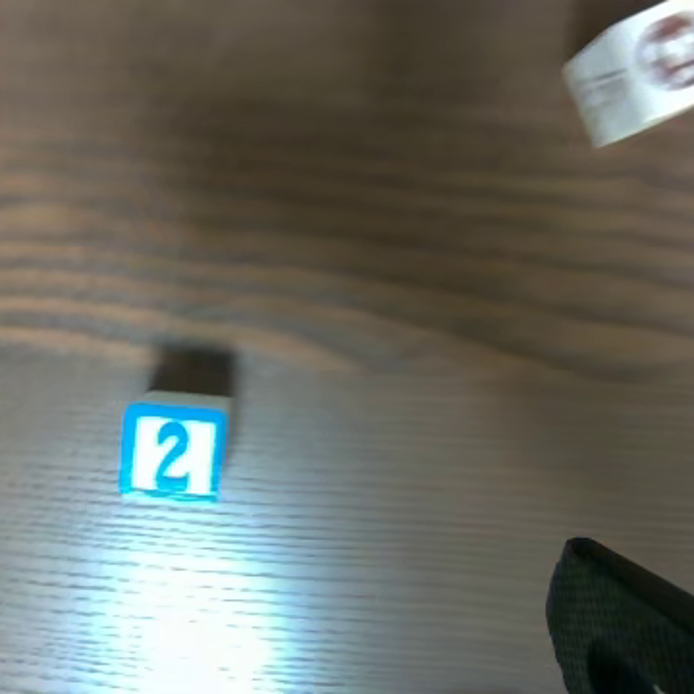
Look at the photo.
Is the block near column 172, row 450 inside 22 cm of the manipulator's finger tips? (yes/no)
Yes.
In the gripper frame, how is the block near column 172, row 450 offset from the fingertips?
2.5 cm left, 3.8 cm down, 8.4 cm forward.
